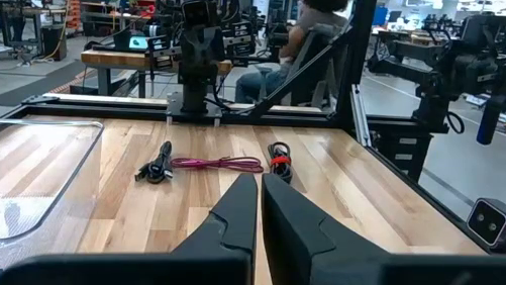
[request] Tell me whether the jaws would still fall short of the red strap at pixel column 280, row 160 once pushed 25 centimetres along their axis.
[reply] Yes.
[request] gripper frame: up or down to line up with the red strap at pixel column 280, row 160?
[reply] Down.
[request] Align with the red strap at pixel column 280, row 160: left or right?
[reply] right
